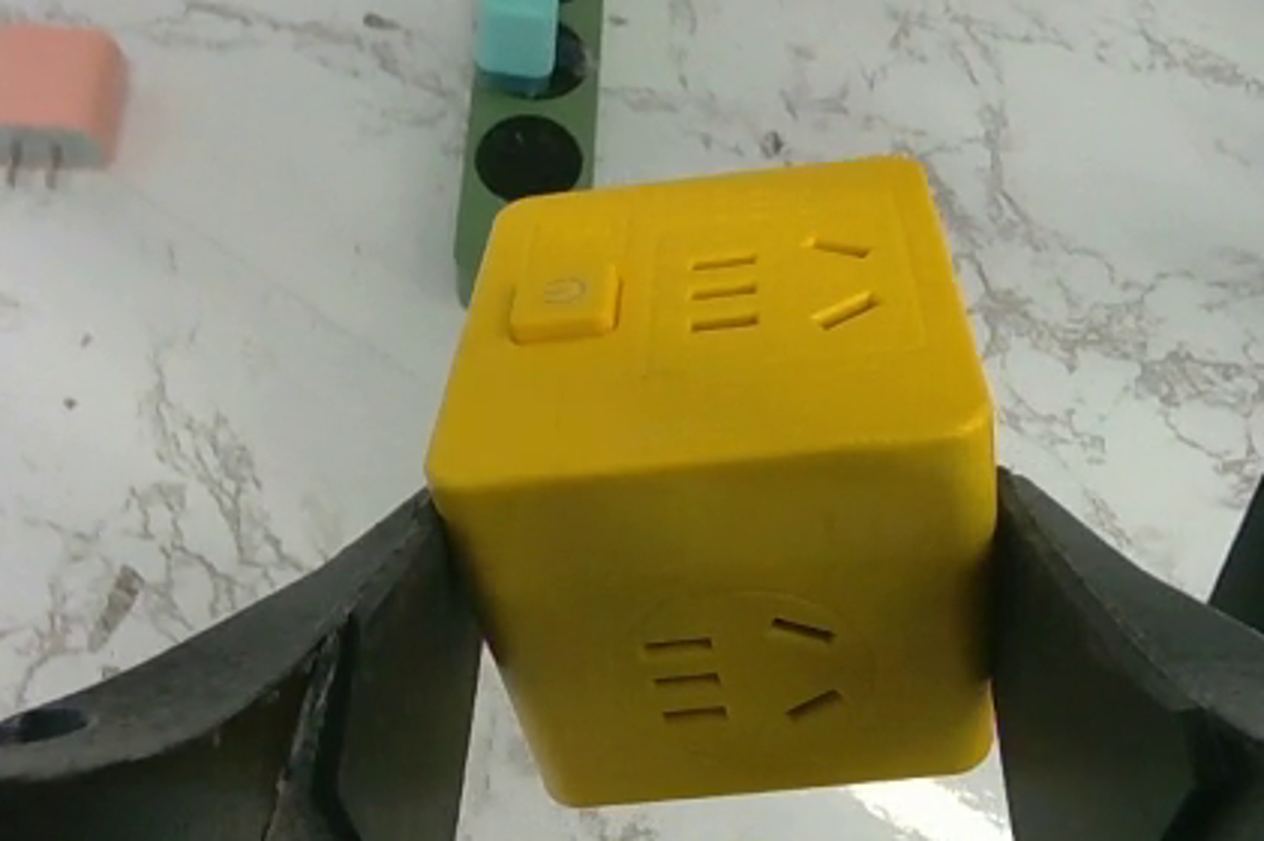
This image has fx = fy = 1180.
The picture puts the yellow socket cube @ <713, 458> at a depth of 0.118 m.
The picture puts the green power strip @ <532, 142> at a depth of 0.417 m.
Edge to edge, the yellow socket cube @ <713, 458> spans 0.057 m.
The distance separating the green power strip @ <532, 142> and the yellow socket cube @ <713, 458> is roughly 0.320 m.
